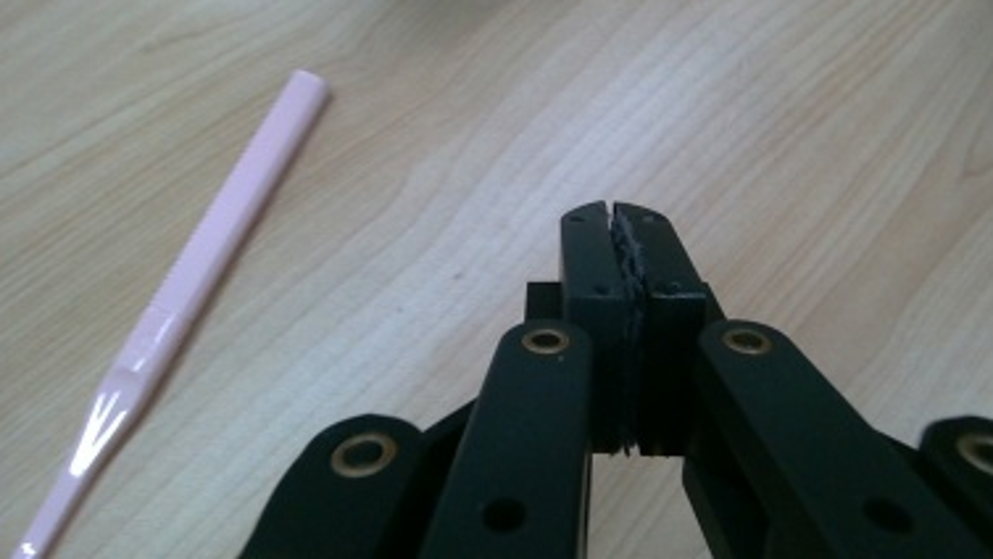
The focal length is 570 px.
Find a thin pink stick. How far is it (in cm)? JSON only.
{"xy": [204, 283], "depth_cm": 16.9}
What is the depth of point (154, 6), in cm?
19.6
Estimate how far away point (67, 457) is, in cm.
15.3
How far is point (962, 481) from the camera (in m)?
0.054
